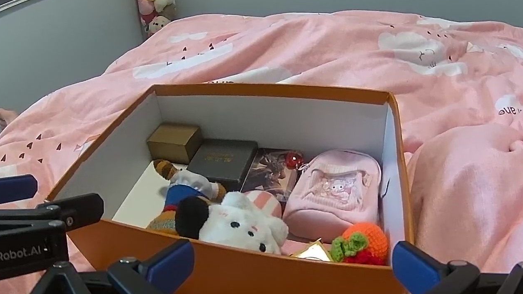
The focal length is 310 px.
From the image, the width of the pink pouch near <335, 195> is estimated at 8.8 centimeters.
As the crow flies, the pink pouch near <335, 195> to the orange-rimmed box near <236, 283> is 15.0 centimeters.
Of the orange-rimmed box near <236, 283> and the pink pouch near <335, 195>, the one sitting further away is the pink pouch.
